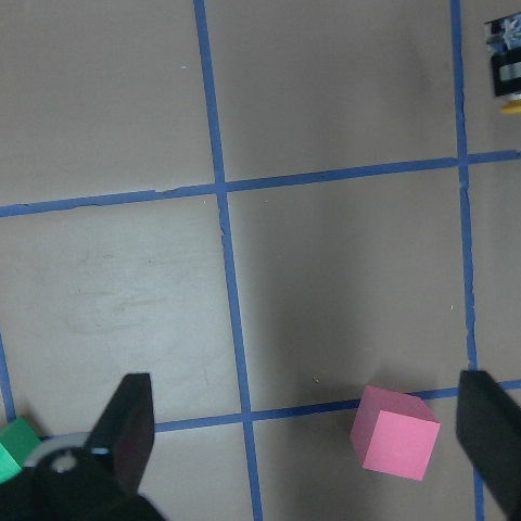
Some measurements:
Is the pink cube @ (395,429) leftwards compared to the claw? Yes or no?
No

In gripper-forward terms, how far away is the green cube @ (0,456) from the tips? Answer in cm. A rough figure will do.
27

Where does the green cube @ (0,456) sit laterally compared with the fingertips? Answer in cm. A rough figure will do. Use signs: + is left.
+27

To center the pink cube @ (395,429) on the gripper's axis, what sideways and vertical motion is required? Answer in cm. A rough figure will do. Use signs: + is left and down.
(-10, +18)

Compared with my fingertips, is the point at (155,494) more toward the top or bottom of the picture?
Bottom

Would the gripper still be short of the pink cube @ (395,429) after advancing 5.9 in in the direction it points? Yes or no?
Yes

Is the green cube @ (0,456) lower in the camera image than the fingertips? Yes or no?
Yes

